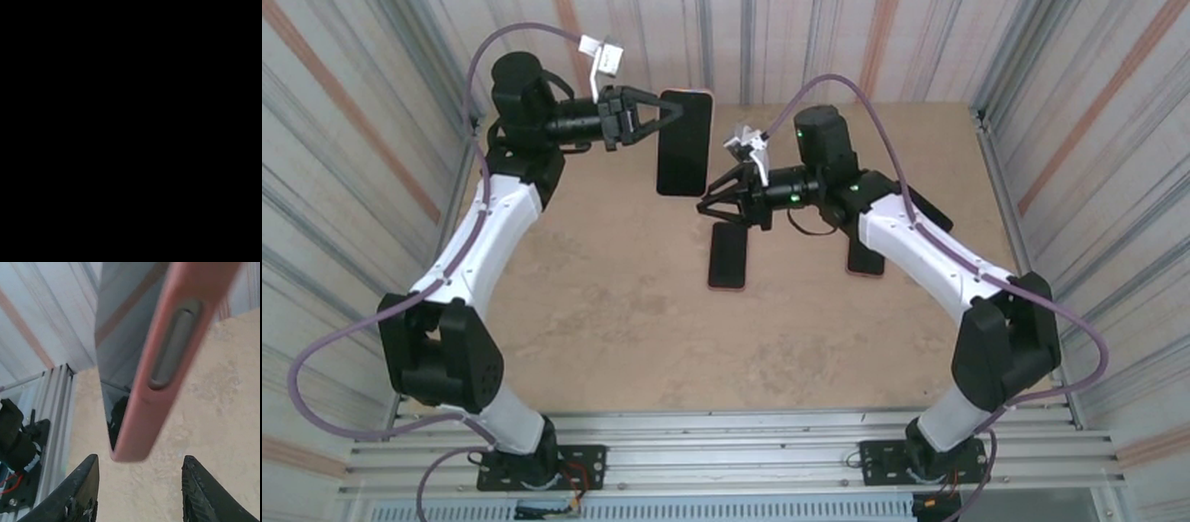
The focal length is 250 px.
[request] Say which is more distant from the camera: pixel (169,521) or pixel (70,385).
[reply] Pixel (70,385).
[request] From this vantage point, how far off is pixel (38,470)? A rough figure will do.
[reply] About 50 centimeters.
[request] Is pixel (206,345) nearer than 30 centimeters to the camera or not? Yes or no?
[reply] No.
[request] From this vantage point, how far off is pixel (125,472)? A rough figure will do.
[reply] About 43 centimeters.
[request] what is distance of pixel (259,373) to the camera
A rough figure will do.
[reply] About 47 centimeters.
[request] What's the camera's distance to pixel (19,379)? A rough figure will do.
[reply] About 79 centimeters.
